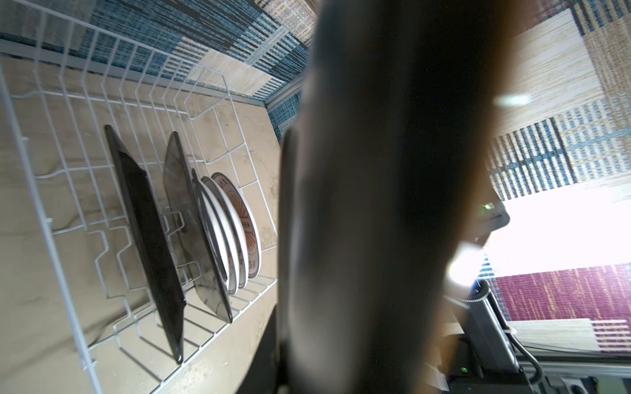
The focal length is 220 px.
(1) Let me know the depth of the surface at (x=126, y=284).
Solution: 0.344 m, roughly.
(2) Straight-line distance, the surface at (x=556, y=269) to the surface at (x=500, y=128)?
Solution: Best guess: 0.377 m.
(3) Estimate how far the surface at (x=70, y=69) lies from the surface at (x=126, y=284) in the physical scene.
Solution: Somewhere around 0.355 m.
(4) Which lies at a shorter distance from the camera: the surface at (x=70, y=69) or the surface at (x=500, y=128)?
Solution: Closer: the surface at (x=70, y=69)
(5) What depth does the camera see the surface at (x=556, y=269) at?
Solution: The camera is 0.580 m from the surface at (x=556, y=269).
